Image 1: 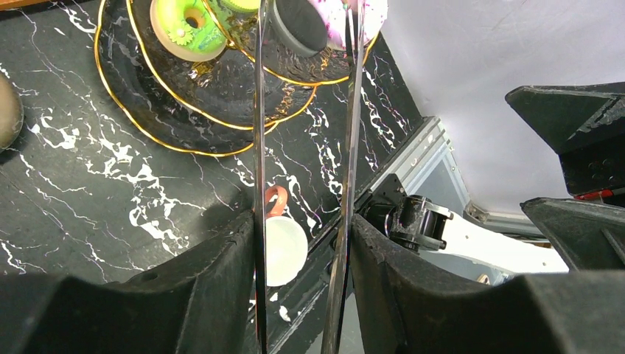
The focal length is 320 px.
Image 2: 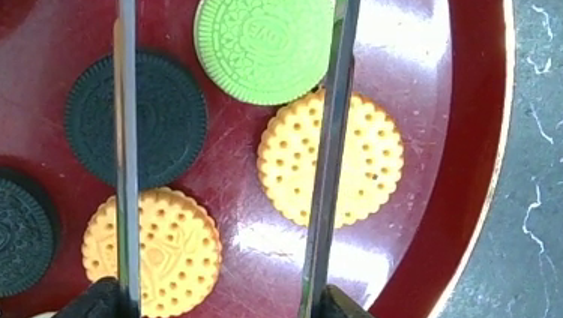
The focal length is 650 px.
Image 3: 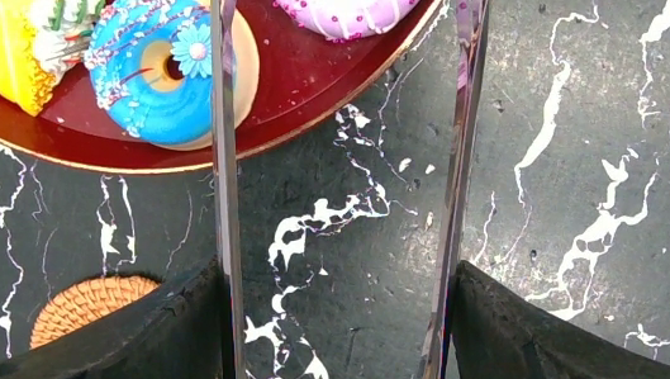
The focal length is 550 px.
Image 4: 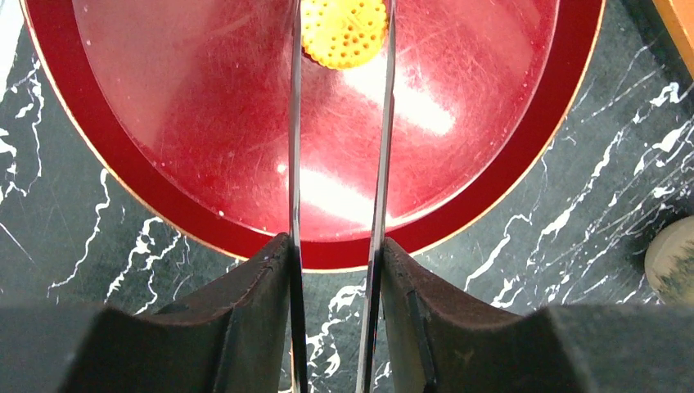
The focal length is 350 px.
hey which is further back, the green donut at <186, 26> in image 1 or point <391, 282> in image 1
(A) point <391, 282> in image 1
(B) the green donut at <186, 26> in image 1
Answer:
B
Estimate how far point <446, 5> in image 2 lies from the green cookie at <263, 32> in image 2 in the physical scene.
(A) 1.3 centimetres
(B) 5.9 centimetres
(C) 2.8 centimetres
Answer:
B
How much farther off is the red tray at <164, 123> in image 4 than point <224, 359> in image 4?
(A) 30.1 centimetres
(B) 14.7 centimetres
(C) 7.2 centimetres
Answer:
B
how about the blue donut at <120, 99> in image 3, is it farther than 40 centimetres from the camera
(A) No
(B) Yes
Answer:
A
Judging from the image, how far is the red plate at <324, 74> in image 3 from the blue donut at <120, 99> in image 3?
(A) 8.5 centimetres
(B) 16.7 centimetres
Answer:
A
